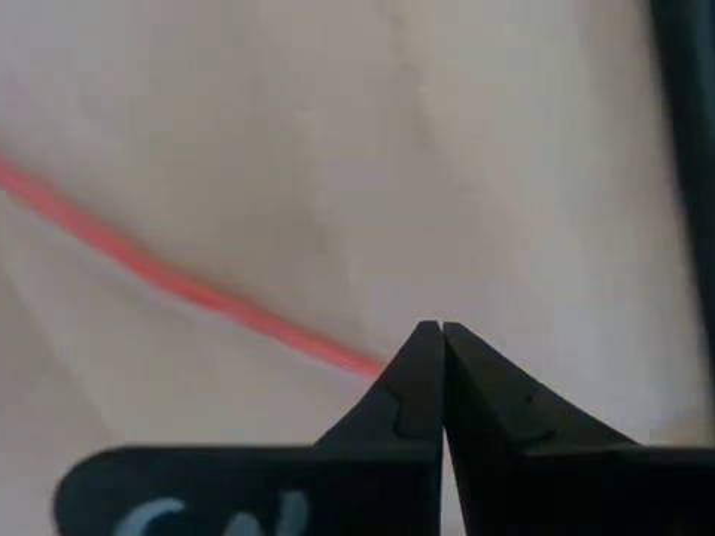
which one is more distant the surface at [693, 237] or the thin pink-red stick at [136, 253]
surface at [693, 237]
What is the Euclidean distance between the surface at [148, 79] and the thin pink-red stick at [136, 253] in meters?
0.060
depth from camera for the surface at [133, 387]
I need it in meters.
0.181
